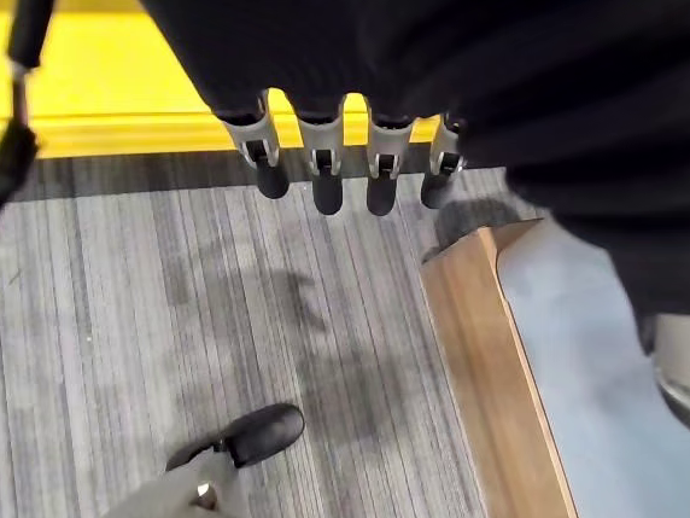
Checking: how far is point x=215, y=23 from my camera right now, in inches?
approx. 2.8 inches
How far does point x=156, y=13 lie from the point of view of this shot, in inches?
approx. 2.9 inches
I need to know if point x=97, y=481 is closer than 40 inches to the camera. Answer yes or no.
yes
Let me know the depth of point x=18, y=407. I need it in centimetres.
approx. 50.8 centimetres
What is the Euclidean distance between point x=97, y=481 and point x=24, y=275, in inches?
approx. 12.3 inches
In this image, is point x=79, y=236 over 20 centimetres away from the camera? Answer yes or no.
yes
